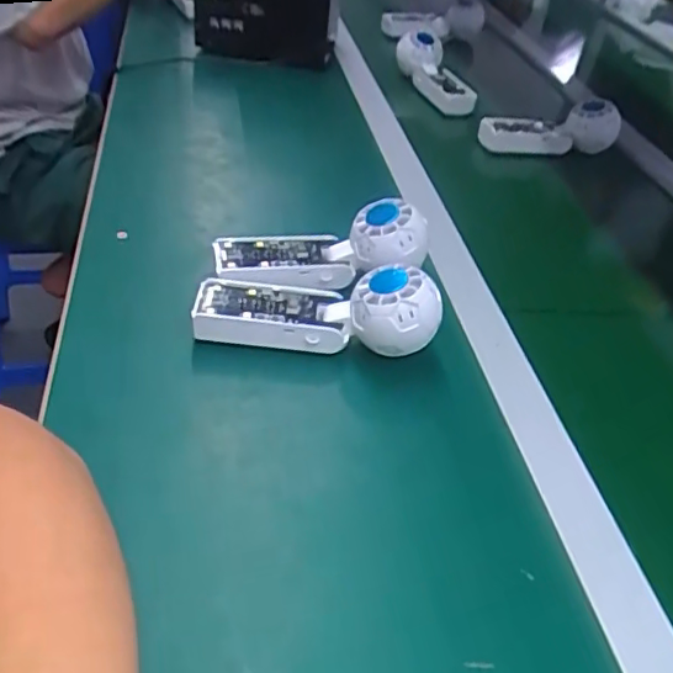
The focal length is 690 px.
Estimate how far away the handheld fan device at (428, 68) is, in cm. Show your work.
Edge pixels: (406, 32), (462, 116)
Real size ≈ 14.3 cm
Apparent size = sqrt((462 - 406)^2 + (116 - 32)^2) = 101 px
Distance = focal length * real size / apparent size = 690 * 14.3 / 101 = 97.7 cm
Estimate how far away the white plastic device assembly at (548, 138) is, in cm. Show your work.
Edge pixels: (479, 142), (620, 117)
Real size ≈ 18.2 cm
Apparent size = sqrt((620 - 479)^2 + (142 - 117)^2) = 143 px
Distance = focal length * real size / apparent size = 690 * 18.2 / 143 = 87.8 cm
